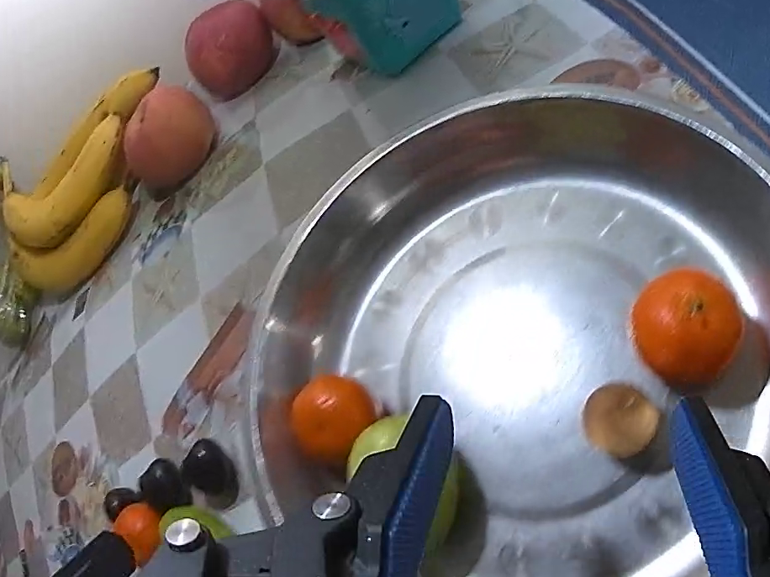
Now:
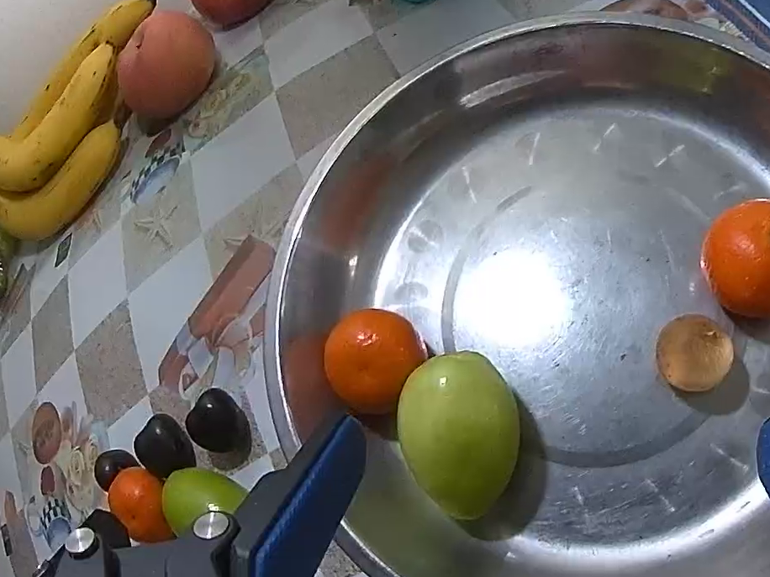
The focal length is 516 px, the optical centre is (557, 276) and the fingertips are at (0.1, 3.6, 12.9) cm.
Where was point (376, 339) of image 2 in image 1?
[334, 401]
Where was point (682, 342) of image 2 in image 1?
[603, 410]
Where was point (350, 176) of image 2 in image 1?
[317, 254]
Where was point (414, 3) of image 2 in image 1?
[389, 77]
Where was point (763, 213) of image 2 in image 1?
[683, 283]
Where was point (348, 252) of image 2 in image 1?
[316, 323]
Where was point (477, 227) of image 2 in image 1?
[432, 298]
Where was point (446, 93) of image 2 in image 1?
[401, 173]
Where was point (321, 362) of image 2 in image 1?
[289, 420]
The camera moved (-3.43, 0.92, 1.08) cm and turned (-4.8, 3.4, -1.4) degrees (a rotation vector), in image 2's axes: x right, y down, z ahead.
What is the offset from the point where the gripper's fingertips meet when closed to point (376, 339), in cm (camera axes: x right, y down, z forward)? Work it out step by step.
Match in image 1: (334, 401)
Lens distortion: too large to triangulate
Estimated depth ≈ 15.9 cm
Right of the camera ≈ -5.9 cm
Down from the camera ≈ 2.1 cm
From the fingertips = (right, down, depth) - fingertips = (-5.9, 2.1, 15.9) - (0.1, 3.6, 12.9) = (-6.0, -1.5, 3.0) cm
Would the fingertips close on that exact spot? no
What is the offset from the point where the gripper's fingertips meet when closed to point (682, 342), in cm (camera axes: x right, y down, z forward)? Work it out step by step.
Match in image 1: (603, 410)
Lens distortion: small
With the camera's turn undone = (603, 410) rotated by (4.8, -3.4, 1.4) degrees = (569, 365)
Shift in x = 569 - 682 = -113 px
Pixels from centre = 569 - 557 = 12 px
Depth = (focal length * move right - pixels from centre * move ahead) / shift = (516 * (-3.43) - 12 * 1.08) / (-113) = (-1769.88 - 12.96) / (-113) = -1782.84 / (-113) = 15.8 cm
Right of the camera = (x - centre x) * depth / focal length = (682 - 557) * 15.8 / 516 = 3.8 cm
Down from the camera = (y - centre y) * depth / focal length = (342 - 276) * 15.8 / 516 = 2.0 cm
From the fingertips = (right, down, depth) - fingertips = (3.8, 2.0, 15.8) - (0.1, 3.6, 12.9) = (3.7, -1.6, 2.9) cm
Would the fingertips close on that exact spot? no
